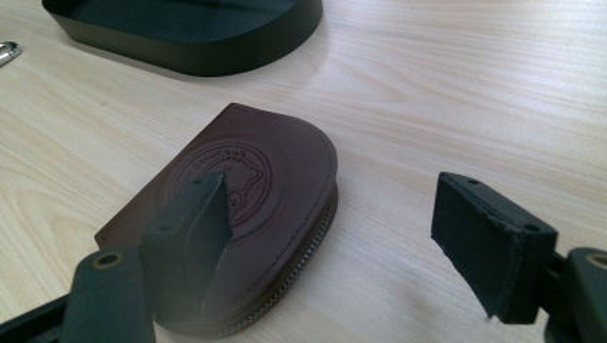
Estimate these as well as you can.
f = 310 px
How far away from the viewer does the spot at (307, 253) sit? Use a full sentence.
The camera sees the spot at (307, 253) at a depth of 131mm.
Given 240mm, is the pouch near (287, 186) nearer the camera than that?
Yes.
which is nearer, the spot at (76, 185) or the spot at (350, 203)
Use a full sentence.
Between the spot at (76, 185) and the spot at (350, 203), the one that comes first in depth is the spot at (350, 203).
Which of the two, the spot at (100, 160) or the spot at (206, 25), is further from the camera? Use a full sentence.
Between the spot at (206, 25) and the spot at (100, 160), the one that lies farther from the camera is the spot at (206, 25).
